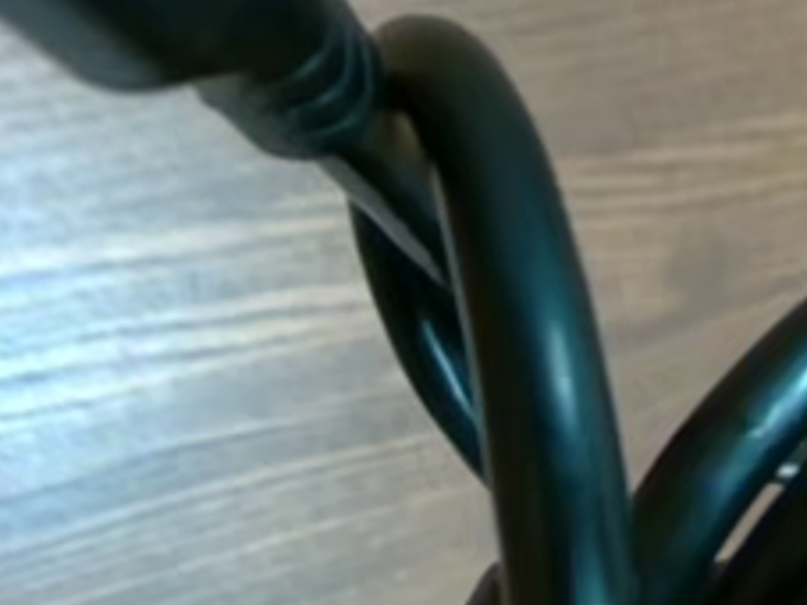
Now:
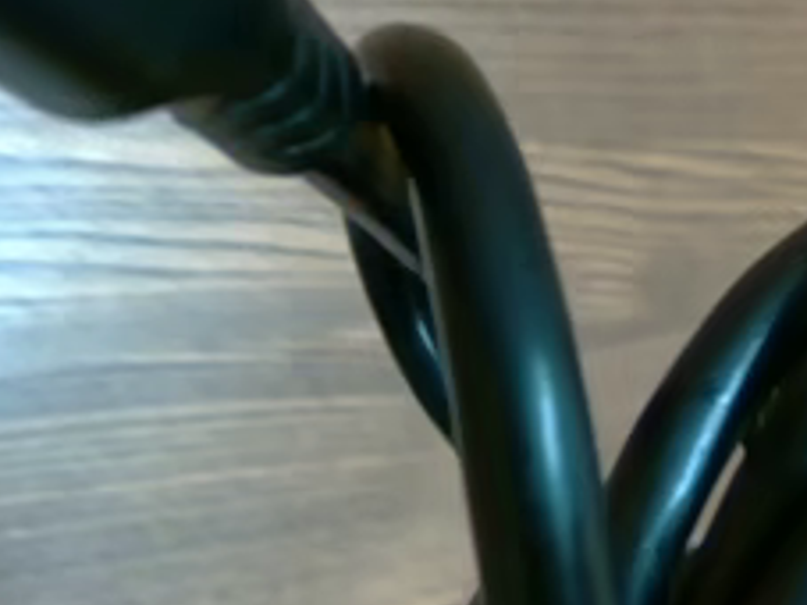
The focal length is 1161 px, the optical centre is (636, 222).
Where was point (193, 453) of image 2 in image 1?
[268, 517]
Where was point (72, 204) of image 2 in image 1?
[111, 304]
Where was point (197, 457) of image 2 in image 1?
[272, 520]
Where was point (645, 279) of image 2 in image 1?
[669, 273]
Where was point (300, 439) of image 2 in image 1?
[367, 486]
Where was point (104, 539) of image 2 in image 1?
out of view
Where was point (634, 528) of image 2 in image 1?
on the gripper
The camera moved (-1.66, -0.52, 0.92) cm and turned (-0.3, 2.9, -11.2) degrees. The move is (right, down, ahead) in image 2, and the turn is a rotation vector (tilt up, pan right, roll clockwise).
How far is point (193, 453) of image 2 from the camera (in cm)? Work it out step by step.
Match in image 1: (268, 517)
Lens distortion: small
Without the rotation = (268, 517) rotated by (0.3, -2.9, 11.2) degrees = (152, 432)
Parallax in x = 152 - 193 = -41 px
Pixels from centre = 152 - 636 = -484 px
Depth = (focal length * move right - pixels from centre * move ahead) / parallax = (1161 * (-1.66) - (-484) * 0.92) / (-41) = (-1927.26 - (-445.28)) / (-41) = -1481.98 / (-41) = 36.1 cm
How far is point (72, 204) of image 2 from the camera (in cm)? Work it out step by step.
Match in image 1: (111, 304)
Lens distortion: small
Without the rotation = (111, 304) rotated by (0.3, -2.9, 11.2) degrees = (33, 188)
Parallax in x = 33 - 72 = -39 px
Pixels from centre = 33 - 636 = -603 px
Depth = (focal length * move right - pixels from centre * move ahead) / parallax = (1161 * (-1.66) - (-603) * 0.92) / (-39) = (-1927.26 - (-554.76)) / (-39) = -1372.5 / (-39) = 35.2 cm
